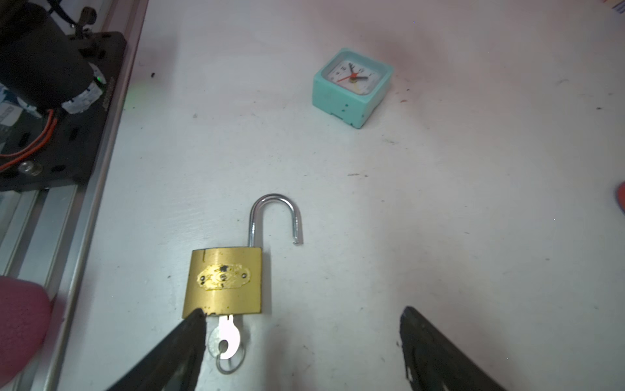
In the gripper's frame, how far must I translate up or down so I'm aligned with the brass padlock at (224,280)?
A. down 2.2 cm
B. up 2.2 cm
A. down 2.2 cm
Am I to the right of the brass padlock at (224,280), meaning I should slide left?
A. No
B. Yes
B. Yes
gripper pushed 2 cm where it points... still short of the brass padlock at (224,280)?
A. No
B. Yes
B. Yes
